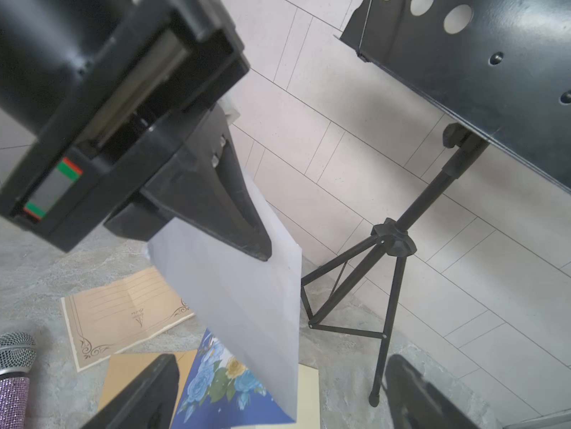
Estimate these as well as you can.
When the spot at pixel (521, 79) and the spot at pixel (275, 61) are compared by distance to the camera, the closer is the spot at pixel (521, 79).
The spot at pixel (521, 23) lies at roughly 21 cm from the camera.
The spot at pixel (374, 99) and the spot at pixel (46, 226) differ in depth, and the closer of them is the spot at pixel (46, 226).
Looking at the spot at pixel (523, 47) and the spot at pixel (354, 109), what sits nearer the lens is the spot at pixel (523, 47).
